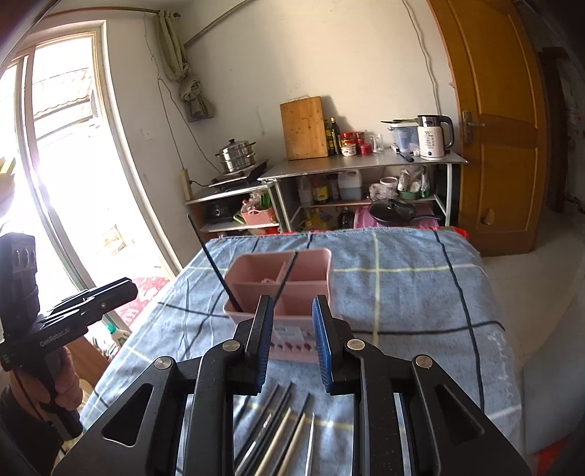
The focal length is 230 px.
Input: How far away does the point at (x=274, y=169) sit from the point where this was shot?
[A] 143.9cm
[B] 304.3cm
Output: A
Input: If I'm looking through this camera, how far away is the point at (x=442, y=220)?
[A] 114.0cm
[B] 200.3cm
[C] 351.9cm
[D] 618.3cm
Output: A
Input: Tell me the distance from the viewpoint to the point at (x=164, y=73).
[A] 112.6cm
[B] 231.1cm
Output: A
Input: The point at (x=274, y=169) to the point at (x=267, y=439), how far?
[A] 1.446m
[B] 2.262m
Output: A
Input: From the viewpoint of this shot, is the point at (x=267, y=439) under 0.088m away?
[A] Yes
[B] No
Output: B
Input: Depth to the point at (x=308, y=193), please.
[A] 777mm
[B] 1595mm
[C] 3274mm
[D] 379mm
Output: B
